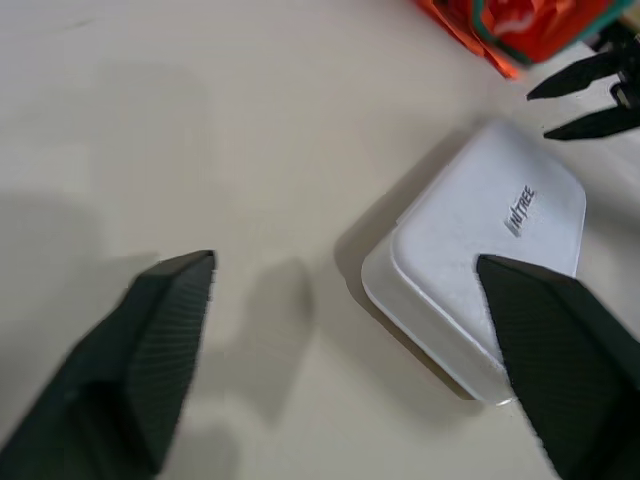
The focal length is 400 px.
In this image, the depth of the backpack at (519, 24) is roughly 367 mm.
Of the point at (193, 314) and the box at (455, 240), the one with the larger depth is the box at (455, 240).
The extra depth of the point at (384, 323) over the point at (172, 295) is 95 mm.
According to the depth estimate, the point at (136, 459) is 65 mm from the camera.
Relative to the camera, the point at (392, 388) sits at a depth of 154 mm.
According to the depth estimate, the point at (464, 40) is 371 mm from the camera.
